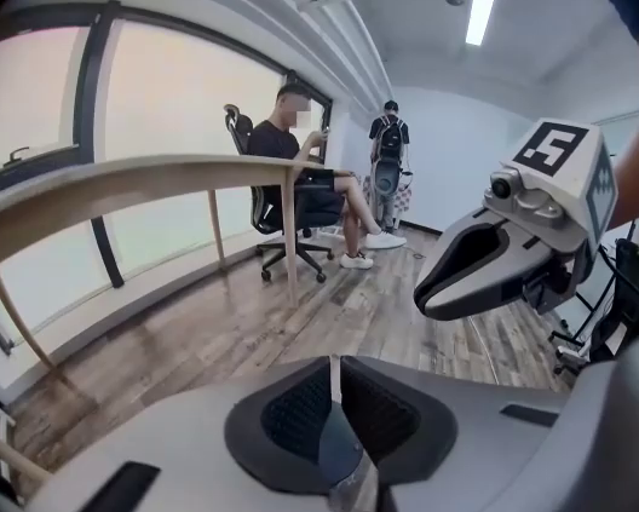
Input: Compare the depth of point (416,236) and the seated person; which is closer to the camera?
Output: Of the seated person and point (416,236), the one nearer the lens is the seated person.
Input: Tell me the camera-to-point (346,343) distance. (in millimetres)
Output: The range from the camera to point (346,343) is 812 mm.
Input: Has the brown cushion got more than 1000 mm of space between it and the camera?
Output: I can't see the brown cushion here.
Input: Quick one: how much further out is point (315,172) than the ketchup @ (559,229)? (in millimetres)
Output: No ketchup in view, so I can't say.
